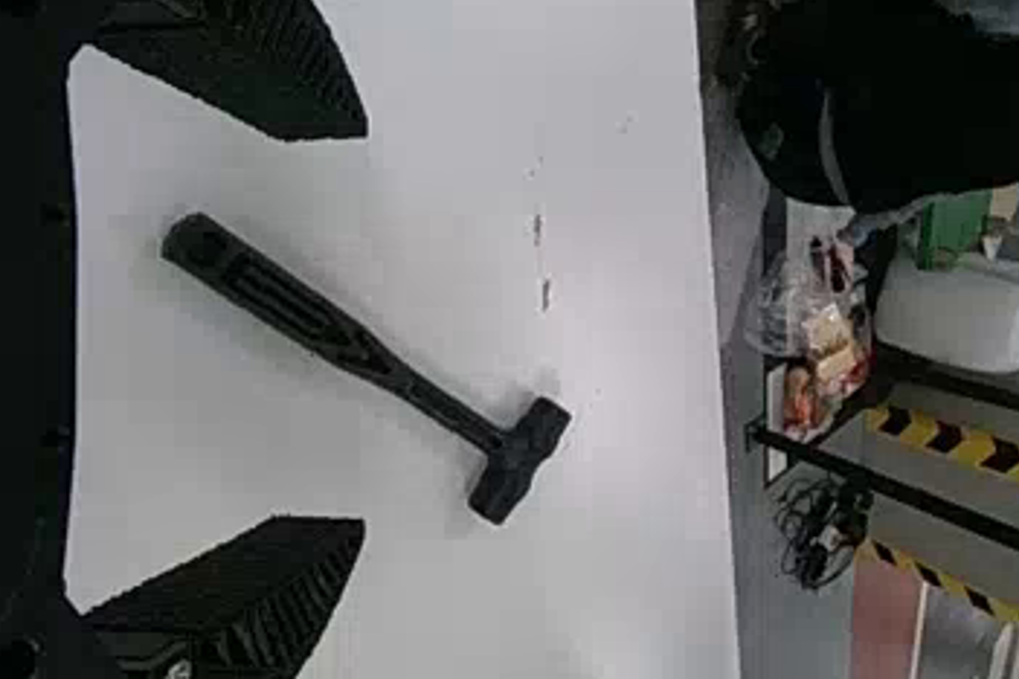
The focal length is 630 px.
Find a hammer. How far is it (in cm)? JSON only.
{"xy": [207, 250], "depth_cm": 22.2}
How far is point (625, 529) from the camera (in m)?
0.439
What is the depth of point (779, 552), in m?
2.265
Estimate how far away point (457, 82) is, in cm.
28.3
